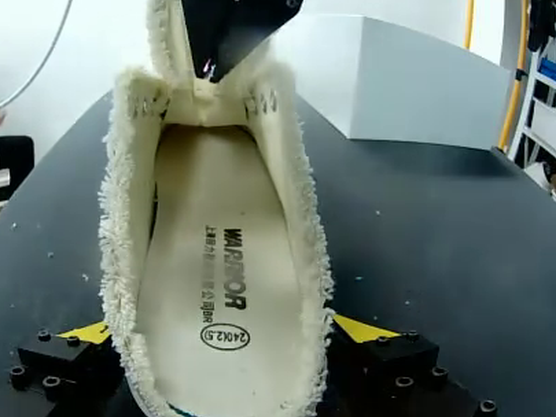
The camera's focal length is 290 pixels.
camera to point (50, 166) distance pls 23.4 cm
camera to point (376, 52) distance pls 26.7 cm
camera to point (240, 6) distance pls 8.6 cm
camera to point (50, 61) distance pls 102.9 cm
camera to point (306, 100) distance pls 42.9 cm
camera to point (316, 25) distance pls 34.5 cm
